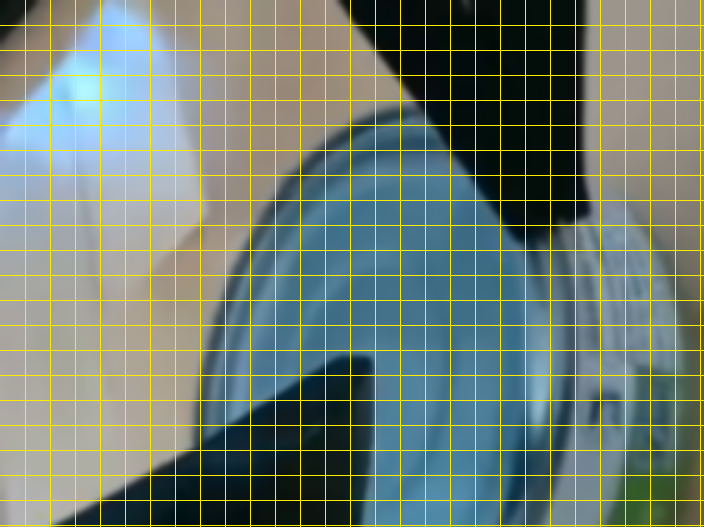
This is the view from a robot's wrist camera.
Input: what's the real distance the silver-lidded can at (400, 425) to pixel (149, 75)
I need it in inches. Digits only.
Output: 8.3
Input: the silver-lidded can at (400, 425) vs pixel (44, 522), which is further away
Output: pixel (44, 522)
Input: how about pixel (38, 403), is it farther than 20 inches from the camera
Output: no
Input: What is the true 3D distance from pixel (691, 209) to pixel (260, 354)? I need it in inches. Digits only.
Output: 3.0
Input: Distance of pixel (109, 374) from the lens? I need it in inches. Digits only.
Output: 10.2
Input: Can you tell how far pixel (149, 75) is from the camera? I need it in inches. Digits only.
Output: 12.1
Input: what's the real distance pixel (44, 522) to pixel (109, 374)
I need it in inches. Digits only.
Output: 1.6
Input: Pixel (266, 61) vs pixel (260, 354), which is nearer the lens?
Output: pixel (260, 354)
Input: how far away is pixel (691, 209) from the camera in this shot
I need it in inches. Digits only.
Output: 6.0
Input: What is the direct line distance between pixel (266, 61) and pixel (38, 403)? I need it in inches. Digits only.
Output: 4.6
